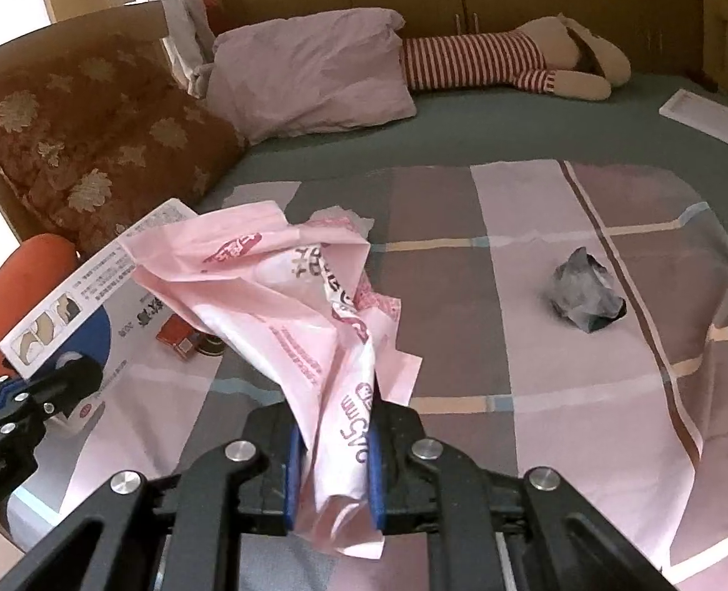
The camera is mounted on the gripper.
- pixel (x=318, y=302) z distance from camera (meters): 0.112
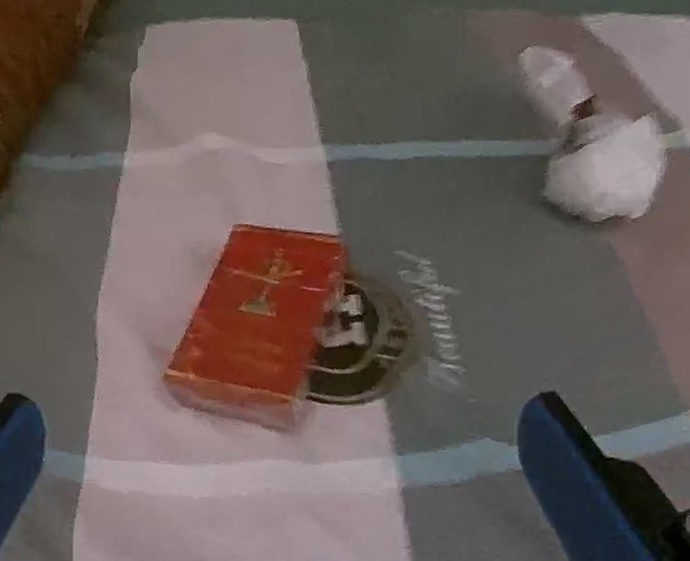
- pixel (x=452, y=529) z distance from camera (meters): 0.222
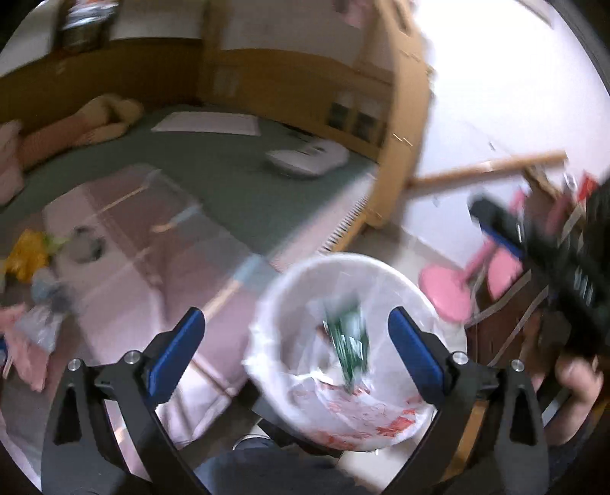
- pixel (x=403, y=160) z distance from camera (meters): 0.581
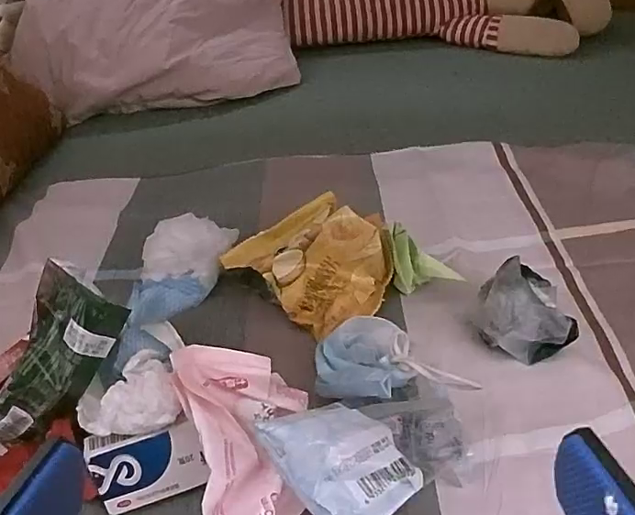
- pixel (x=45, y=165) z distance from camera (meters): 0.727
